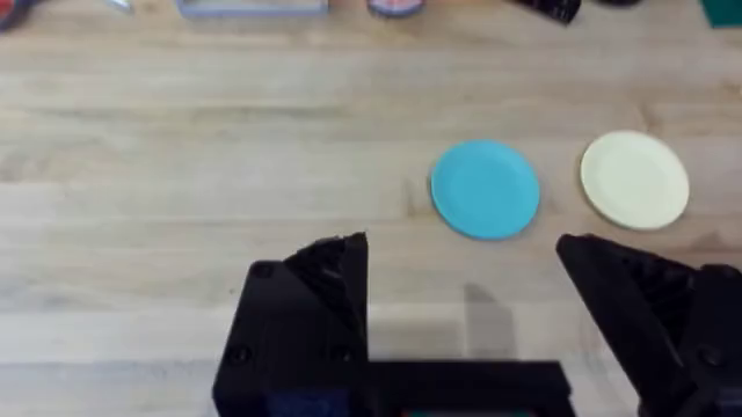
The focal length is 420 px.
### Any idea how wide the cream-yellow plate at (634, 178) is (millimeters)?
117 mm

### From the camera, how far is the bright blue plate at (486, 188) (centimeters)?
45.0 cm

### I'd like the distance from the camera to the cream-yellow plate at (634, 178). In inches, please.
18.0 in

